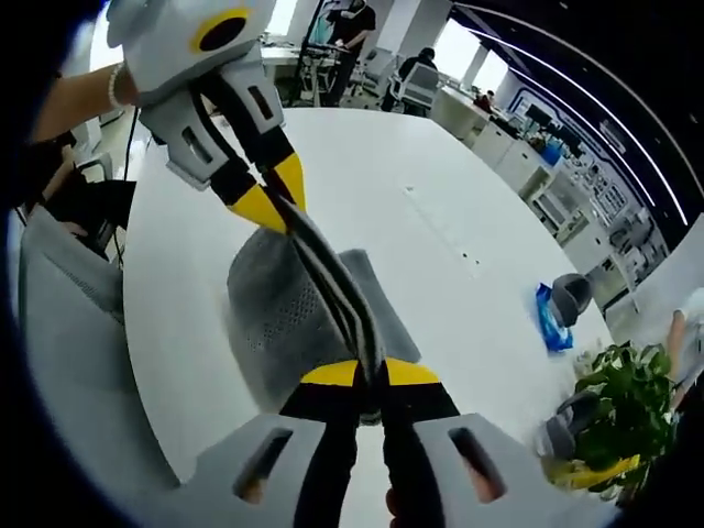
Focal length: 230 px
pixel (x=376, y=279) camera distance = 0.317 meters
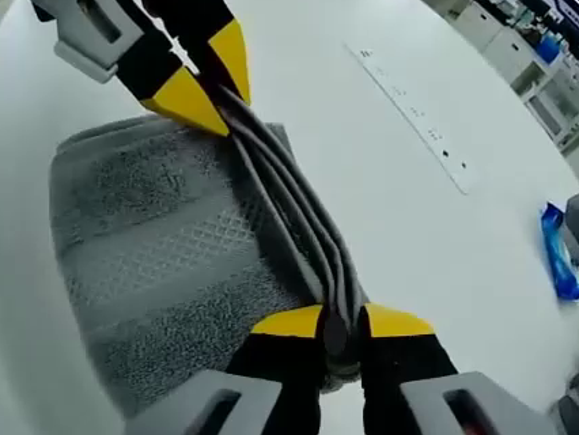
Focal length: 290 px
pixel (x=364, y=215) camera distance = 0.243 meters
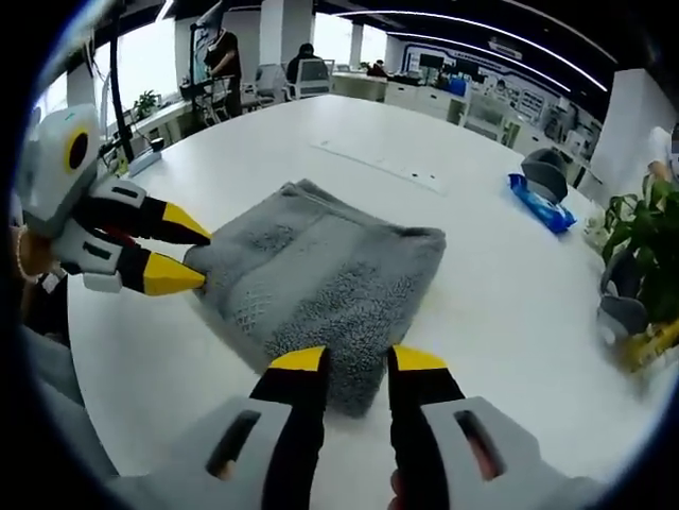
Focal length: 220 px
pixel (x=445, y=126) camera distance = 0.662 meters
